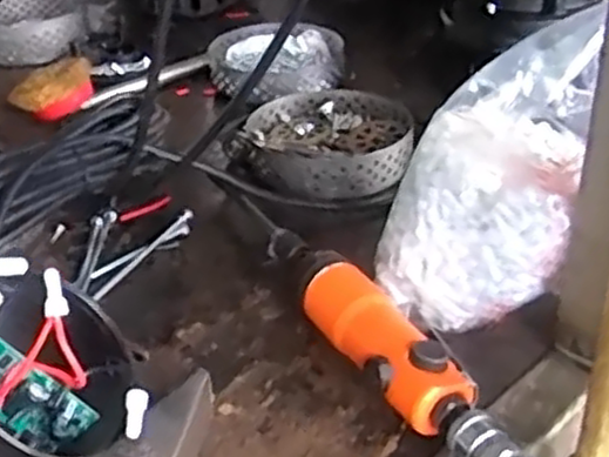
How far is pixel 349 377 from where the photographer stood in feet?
1.535

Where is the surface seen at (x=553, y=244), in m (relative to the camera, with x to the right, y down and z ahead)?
(0.131, 0.009, 0.446)

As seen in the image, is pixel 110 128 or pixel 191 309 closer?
pixel 191 309

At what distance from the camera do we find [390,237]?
50.5cm

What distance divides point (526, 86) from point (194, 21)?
2.027 feet

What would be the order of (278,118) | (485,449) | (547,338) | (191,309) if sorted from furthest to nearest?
1. (278,118)
2. (191,309)
3. (547,338)
4. (485,449)

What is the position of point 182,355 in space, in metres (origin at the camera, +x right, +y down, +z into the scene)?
(-0.072, 0.075, 0.497)

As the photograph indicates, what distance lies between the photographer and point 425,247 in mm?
483

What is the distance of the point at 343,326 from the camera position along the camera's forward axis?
465 millimetres

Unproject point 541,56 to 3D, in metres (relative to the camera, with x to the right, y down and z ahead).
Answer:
(0.136, -0.098, 0.485)

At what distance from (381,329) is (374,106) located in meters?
0.312

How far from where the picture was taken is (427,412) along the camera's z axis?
1.371 ft

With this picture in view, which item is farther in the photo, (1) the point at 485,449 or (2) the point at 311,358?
(2) the point at 311,358

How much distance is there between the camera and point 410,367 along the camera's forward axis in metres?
0.426

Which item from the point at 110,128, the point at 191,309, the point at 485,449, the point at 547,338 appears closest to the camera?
the point at 485,449

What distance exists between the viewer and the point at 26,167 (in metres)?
0.548

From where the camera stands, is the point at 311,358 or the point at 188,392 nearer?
the point at 188,392

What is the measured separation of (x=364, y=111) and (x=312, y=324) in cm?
27.0

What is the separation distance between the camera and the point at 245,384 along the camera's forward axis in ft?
1.553

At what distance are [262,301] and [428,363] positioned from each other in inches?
5.77

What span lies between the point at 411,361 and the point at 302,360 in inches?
3.25

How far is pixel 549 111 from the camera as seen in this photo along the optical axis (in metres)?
0.511
